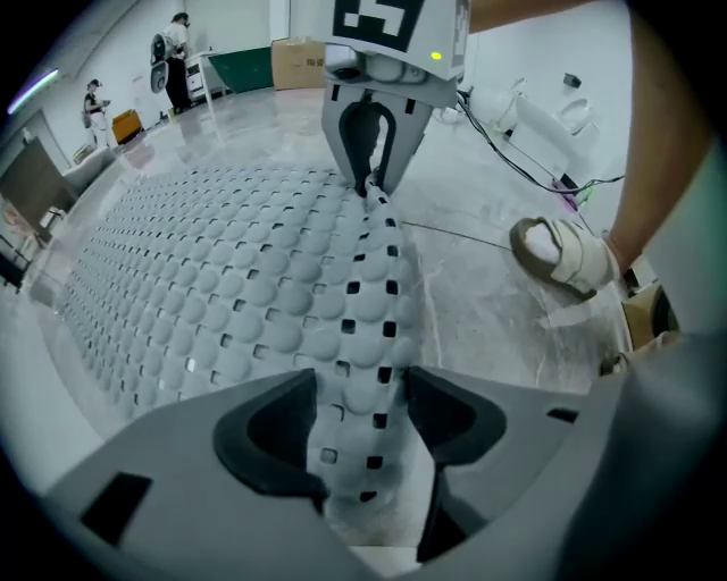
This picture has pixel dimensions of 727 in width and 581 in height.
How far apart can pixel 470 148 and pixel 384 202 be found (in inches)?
21.08

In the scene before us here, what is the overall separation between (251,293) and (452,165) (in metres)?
0.418

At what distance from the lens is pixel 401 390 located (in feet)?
0.326

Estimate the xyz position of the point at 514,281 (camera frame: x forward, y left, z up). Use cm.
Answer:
(17.1, -18.8, 0.7)

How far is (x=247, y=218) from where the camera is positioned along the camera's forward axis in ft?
0.444

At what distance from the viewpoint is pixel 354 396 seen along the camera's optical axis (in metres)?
0.099

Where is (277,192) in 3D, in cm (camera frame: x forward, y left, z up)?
(14.8, 8.3, 9.5)

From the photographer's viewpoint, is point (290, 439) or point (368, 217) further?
point (368, 217)

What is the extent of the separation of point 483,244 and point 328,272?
0.197 metres

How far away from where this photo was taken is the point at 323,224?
138 millimetres

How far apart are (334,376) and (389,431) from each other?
0.052m

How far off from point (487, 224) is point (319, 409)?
0.979 feet

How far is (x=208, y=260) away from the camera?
0.393 ft

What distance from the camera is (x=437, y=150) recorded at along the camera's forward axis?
32.1cm

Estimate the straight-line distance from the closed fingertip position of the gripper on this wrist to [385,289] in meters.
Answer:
0.054

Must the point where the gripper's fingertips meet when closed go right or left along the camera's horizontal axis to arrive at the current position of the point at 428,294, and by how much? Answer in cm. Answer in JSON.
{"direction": "right", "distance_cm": 5.3}

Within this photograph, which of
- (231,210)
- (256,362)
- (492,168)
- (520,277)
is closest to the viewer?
(256,362)

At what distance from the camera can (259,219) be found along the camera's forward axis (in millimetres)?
136

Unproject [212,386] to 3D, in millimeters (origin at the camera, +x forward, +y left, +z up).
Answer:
(92, 108, -72)

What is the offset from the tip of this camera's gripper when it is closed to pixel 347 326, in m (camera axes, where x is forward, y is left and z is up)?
(0.004, 0.018, 0.027)

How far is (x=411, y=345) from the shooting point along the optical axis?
0.365 ft

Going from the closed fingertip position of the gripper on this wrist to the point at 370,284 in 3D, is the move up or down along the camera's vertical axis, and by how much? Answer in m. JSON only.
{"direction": "up", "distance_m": 0.056}

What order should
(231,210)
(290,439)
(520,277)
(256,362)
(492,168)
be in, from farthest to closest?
(492,168) → (520,277) → (231,210) → (256,362) → (290,439)

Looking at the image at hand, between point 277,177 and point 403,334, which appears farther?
point 277,177

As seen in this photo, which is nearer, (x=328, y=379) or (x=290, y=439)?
(x=290, y=439)

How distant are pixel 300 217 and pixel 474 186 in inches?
12.51

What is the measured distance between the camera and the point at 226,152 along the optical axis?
24.4 cm
